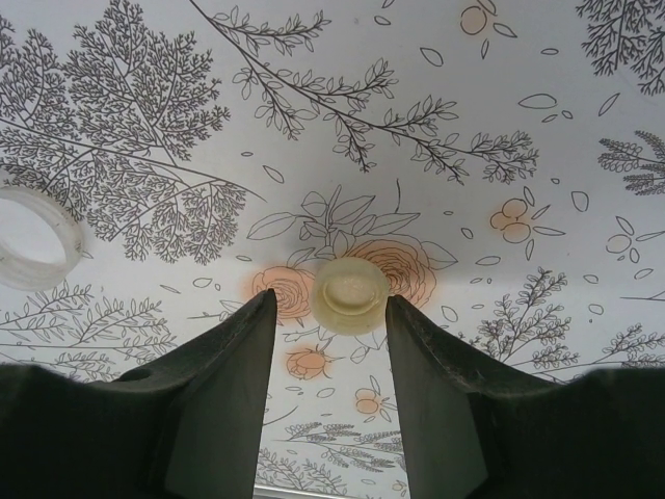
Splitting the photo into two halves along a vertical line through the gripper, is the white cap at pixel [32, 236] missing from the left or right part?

Right.

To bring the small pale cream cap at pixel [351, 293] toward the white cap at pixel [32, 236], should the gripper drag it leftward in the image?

Yes.

